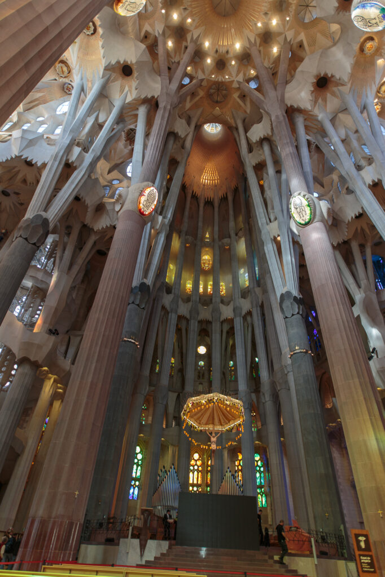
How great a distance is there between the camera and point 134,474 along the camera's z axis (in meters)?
21.0

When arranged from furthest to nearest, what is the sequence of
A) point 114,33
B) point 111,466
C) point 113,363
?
point 114,33, point 111,466, point 113,363

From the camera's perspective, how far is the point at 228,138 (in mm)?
28016

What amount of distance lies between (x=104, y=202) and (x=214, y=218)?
13.0 m

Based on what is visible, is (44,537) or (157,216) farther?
(157,216)

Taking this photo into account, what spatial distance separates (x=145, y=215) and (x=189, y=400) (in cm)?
799

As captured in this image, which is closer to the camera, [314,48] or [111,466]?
[111,466]

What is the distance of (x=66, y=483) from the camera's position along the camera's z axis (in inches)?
294

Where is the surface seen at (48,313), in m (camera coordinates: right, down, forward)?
(-6.43, 1.10, 15.38)

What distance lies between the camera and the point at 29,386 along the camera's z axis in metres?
13.5

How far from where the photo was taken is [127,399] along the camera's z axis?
13.7 m

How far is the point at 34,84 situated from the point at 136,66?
1290 centimetres

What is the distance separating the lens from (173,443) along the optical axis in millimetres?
20828

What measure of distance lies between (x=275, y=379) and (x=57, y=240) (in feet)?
50.3

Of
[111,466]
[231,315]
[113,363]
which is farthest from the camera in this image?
[231,315]

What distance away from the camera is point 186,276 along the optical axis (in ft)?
90.1

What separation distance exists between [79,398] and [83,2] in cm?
820

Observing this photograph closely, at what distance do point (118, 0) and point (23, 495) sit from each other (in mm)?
20453

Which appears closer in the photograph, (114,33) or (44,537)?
(44,537)

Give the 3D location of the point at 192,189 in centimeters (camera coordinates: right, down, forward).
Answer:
(-2, -826, 2875)

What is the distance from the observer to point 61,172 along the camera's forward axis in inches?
580

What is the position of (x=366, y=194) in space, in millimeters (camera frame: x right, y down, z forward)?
(6884, -3715, 13625)

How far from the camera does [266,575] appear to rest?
17.2 feet
